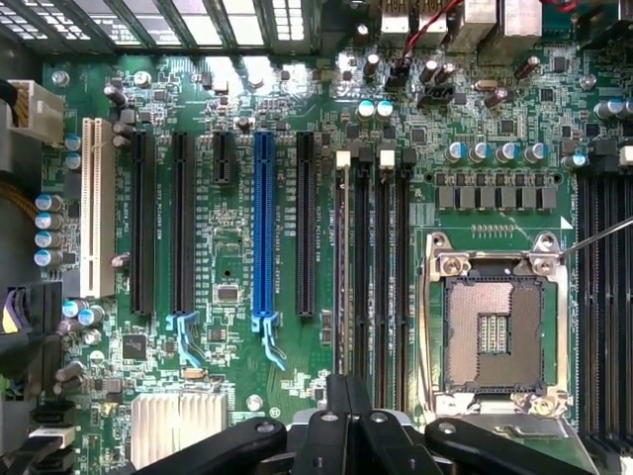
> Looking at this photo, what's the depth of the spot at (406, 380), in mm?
196 millimetres.
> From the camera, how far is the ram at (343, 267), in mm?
195 millimetres.
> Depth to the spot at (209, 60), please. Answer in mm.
200 millimetres.
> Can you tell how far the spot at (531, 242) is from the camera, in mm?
199 millimetres.
